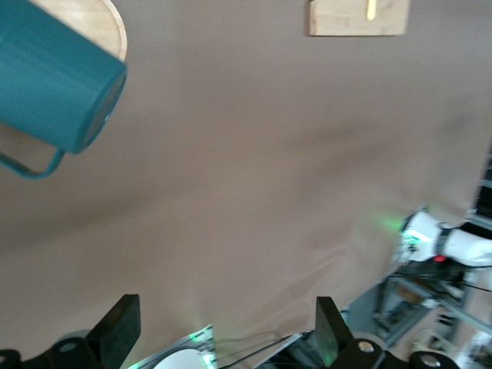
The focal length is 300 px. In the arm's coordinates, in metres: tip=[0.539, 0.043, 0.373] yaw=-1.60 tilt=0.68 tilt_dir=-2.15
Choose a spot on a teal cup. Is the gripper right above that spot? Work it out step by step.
Teal cup: at (62, 84)
Spot straight below the gripper: (99, 148)
Gap right in the picture ≈ -0.045 m
Gap up in the picture ≈ 0.110 m
Picture right, in the arm's axes = (cos(yaw), sin(yaw)) = (cos(-1.60), sin(-1.60)) = (-0.029, -1.000)
Picture up, in the arm's axes = (-sin(yaw), cos(yaw)) = (1.000, -0.029)
Move = gap right × picture right + gap up × picture up = -0.045 × (-0.029, -1.000) + 0.110 × (1.000, -0.029) = (0.111, 0.042) m
New position = tip + move = (0.539, 0.043) + (0.111, 0.042) = (0.650, 0.085) m
Length of the move = √(0.111² + 0.042²) = 0.119 m
Lined up (within 0.02 m)? 0.119 ≥ 0.02, so no
